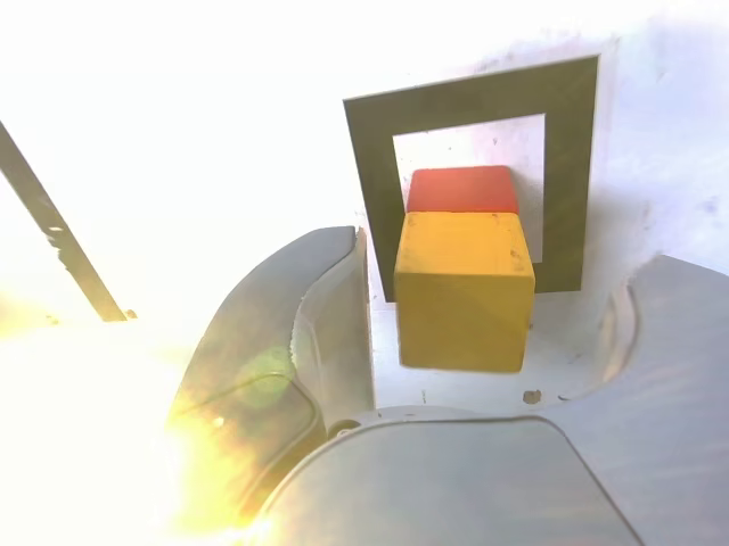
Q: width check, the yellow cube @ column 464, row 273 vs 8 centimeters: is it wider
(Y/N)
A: N
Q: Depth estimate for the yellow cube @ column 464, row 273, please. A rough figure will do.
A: The camera is 13 centimeters from the yellow cube @ column 464, row 273.
